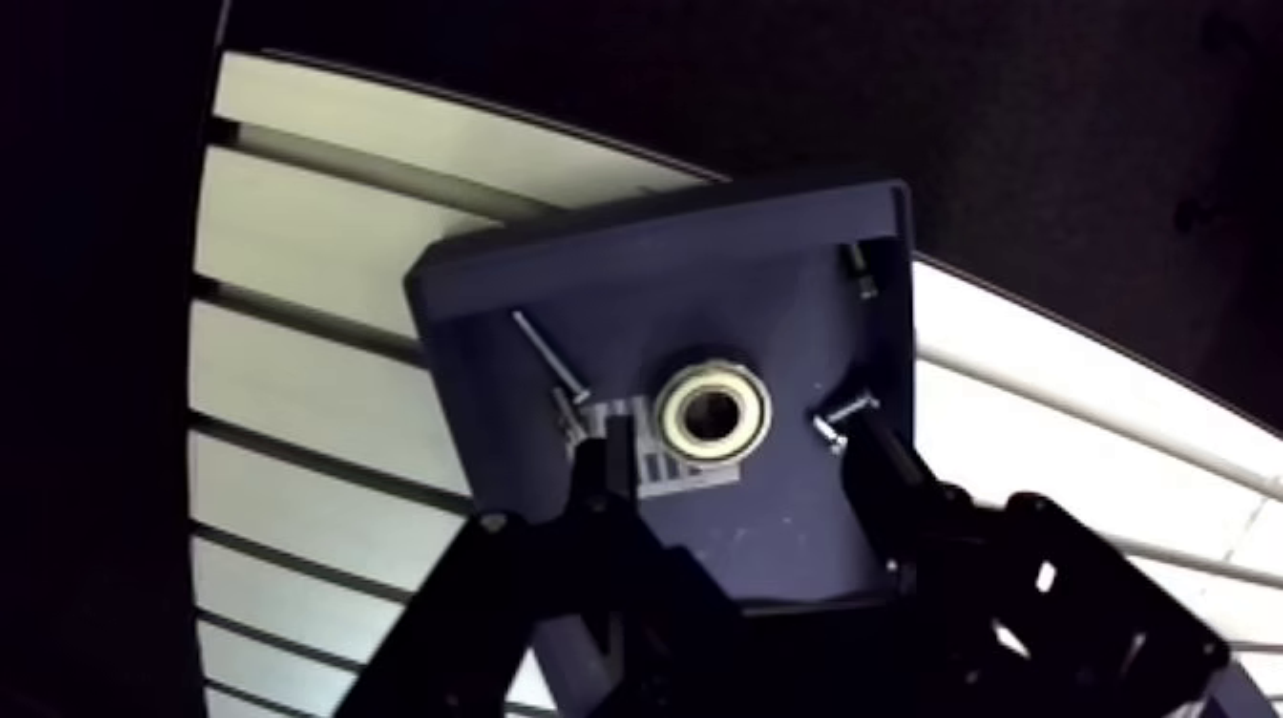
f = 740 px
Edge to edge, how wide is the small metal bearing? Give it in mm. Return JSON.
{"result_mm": 32}
